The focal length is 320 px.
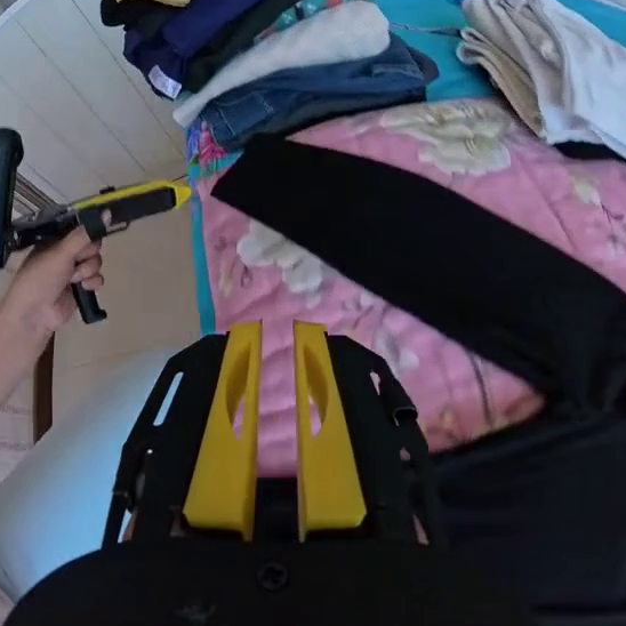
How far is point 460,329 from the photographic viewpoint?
1.003ft

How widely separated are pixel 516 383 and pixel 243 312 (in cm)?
30.1

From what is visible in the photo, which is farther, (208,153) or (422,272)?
(208,153)

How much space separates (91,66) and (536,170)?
1.236 metres

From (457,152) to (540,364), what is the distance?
0.935 ft

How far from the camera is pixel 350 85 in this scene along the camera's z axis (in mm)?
391

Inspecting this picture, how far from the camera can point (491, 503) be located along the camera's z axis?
23.2 cm

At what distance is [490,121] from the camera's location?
40.5 cm

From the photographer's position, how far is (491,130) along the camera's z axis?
1.302 feet

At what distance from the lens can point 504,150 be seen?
38.2cm

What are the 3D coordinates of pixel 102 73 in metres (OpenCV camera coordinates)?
(-0.673, -0.817, 0.743)

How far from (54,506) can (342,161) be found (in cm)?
54.8

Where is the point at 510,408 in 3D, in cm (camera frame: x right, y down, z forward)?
(19.4, 9.0, 27.5)

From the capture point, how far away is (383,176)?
374 mm

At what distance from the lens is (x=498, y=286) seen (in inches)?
12.31

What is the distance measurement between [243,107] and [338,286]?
0.309 metres

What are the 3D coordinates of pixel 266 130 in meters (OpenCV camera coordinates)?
(-0.063, -0.273, 0.434)

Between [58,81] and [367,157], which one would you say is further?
[58,81]

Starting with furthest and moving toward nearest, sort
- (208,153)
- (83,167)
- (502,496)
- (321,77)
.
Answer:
1. (83,167)
2. (208,153)
3. (321,77)
4. (502,496)

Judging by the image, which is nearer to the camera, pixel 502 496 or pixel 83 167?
pixel 502 496

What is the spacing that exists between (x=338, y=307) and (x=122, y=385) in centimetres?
27.6

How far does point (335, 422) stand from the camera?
79 millimetres

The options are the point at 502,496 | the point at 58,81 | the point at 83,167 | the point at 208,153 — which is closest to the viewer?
the point at 502,496
